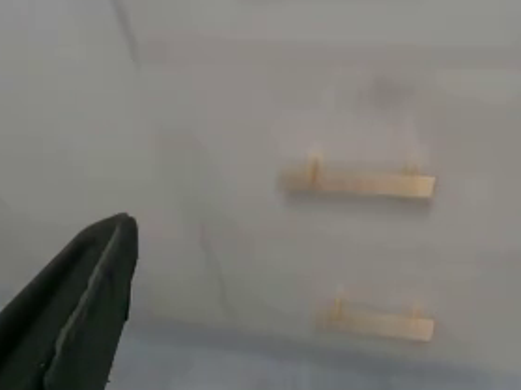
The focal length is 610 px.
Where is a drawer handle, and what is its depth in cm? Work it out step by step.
Position in the image: (378, 323)
Opposite edges: (324, 313), (433, 327)
Size in the image = √((433 - 324)² + (327 - 313)²) = 110 px
True size ≈ 12.9 cm
Depth = focal length · true size / size in the image = 610 · 12.9 / 110 = 71.5 cm
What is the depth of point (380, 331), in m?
0.702
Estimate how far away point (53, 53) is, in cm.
55.1
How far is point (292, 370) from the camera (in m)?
0.898
